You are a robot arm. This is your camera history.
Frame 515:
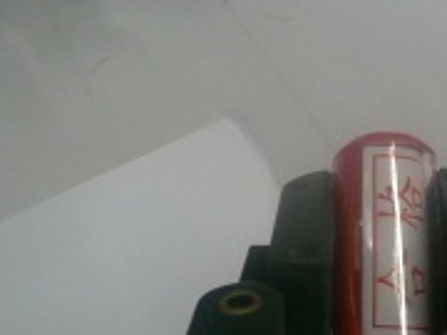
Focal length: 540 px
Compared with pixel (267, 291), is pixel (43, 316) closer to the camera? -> No.
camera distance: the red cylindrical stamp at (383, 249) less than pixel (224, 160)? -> Yes.
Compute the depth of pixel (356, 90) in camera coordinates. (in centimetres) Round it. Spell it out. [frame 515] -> Twenty-eight centimetres.
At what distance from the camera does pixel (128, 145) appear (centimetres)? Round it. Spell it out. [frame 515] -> Twenty-eight centimetres.
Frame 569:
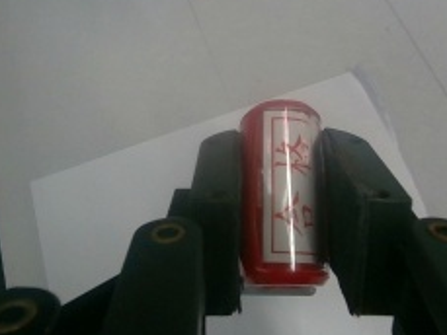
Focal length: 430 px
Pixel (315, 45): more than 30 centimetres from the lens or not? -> No.
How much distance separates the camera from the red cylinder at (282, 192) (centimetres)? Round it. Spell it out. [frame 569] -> Nine centimetres.
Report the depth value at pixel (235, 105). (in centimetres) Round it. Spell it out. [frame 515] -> Twenty-nine centimetres.
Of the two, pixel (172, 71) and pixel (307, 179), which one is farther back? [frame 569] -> Pixel (172, 71).
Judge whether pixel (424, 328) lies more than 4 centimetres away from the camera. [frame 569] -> Yes.
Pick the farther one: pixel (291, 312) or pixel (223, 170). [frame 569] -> Pixel (291, 312).
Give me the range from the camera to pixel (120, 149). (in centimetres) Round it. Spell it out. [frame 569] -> Eighteen centimetres.
